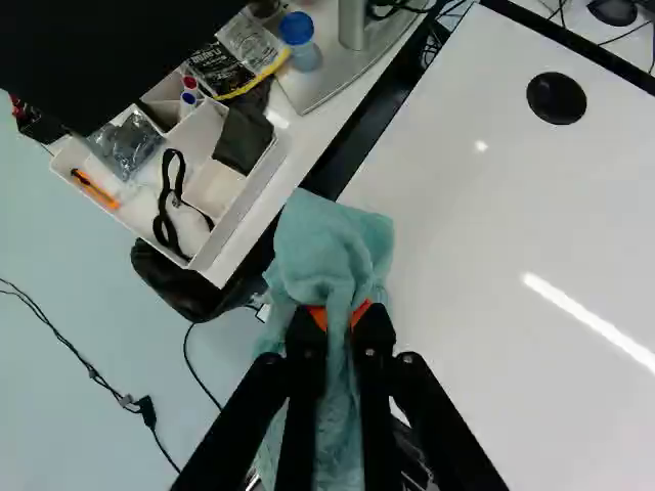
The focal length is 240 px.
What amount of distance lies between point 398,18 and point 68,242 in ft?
5.67

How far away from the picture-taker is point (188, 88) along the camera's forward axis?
1.072 feet

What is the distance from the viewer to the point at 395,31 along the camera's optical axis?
0.43 meters

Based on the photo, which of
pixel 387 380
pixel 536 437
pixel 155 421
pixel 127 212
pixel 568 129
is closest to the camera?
pixel 387 380

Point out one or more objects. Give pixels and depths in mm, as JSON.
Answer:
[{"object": "desk", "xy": [307, 129], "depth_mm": 428}, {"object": "compartmented tray", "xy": [242, 211], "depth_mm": 398}]

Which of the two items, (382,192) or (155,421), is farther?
(155,421)

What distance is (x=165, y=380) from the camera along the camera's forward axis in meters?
1.10

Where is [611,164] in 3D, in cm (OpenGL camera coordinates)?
(38.6, 12.7, -33.2)

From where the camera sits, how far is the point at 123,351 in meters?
1.13

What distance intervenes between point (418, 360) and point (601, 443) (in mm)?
365

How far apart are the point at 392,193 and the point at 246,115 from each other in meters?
0.24

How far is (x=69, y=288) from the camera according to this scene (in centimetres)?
119.1

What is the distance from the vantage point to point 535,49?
36.6 cm

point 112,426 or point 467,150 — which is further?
point 112,426

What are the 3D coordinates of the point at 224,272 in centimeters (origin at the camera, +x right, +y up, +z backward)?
(-18.3, -3.0, -40.0)

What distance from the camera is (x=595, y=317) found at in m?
0.30

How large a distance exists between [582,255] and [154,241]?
614 mm

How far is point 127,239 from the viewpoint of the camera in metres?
1.20
